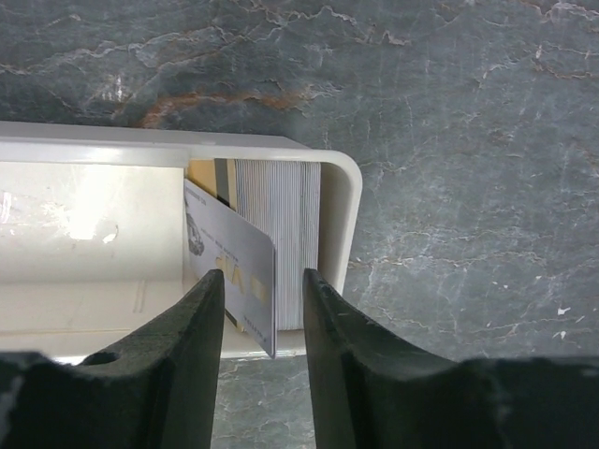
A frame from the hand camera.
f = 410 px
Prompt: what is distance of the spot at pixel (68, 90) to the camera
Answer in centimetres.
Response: Looks like 17.6 centimetres.

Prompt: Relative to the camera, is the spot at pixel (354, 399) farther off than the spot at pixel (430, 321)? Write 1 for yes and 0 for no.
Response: 0

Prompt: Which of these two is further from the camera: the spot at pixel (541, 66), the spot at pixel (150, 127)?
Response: The spot at pixel (541, 66), by depth.

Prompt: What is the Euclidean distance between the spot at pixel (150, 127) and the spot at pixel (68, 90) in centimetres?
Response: About 3.9 centimetres apart.

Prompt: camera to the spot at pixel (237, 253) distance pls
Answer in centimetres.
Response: Estimated at 16.1 centimetres.

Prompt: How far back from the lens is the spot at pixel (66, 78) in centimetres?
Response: Estimated at 17.4 centimetres.

